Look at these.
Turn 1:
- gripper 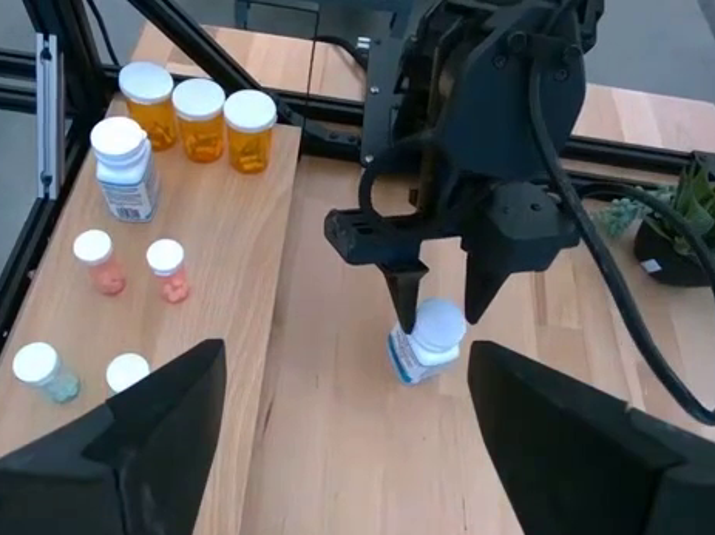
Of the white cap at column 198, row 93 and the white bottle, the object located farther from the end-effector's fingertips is the white cap.
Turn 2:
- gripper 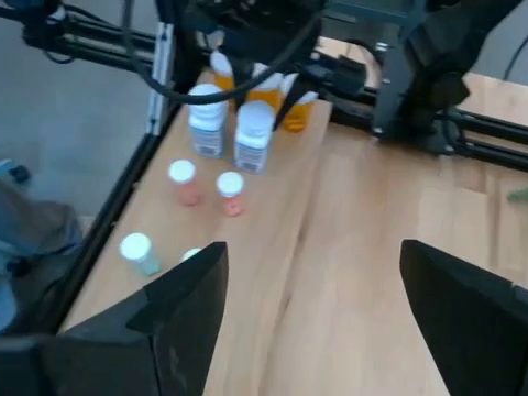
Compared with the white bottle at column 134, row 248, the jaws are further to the right in the image.
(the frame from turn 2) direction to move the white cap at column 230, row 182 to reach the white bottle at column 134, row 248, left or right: left
